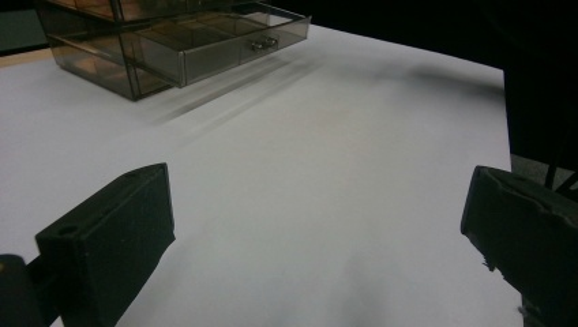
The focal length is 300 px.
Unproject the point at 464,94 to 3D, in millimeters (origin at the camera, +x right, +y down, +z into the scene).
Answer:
(231, -92, 389)

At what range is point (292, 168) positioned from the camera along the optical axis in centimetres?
23.1

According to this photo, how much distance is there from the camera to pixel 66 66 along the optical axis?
1.071ft

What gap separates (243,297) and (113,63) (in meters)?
0.255

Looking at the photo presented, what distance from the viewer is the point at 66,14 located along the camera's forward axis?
281 mm

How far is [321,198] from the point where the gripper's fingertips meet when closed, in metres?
0.096

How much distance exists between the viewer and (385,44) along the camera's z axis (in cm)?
54.5

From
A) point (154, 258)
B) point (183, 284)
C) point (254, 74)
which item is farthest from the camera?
point (254, 74)

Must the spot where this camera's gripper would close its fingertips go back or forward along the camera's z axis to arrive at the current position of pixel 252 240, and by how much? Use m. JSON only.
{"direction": "forward", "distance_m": 0.061}

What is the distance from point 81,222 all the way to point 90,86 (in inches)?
12.31

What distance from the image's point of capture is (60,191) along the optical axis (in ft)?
0.624

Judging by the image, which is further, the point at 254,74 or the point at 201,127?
the point at 254,74

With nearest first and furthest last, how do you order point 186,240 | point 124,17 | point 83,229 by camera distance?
point 83,229 < point 186,240 < point 124,17

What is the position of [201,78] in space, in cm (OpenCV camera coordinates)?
(-7.9, -7.7, 26.4)

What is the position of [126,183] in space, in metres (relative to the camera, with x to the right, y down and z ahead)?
(-0.043, 0.005, 0.078)

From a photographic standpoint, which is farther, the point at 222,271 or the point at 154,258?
the point at 222,271

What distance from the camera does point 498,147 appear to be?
0.942ft

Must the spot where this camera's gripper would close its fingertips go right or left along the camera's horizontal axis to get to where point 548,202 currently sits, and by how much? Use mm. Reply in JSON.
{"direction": "right", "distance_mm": 49}

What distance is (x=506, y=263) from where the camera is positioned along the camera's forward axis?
0.074 metres

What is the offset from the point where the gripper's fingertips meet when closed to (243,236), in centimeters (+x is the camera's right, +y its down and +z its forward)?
(-3.7, 3.6, 6.2)

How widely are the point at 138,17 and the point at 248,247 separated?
23.0 centimetres

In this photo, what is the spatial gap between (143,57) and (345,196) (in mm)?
217

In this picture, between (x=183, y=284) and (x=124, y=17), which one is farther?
(x=124, y=17)

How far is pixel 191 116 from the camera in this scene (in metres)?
0.279

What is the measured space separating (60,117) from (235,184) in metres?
0.177

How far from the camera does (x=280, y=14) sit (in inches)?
15.85

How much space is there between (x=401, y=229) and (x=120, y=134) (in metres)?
0.230
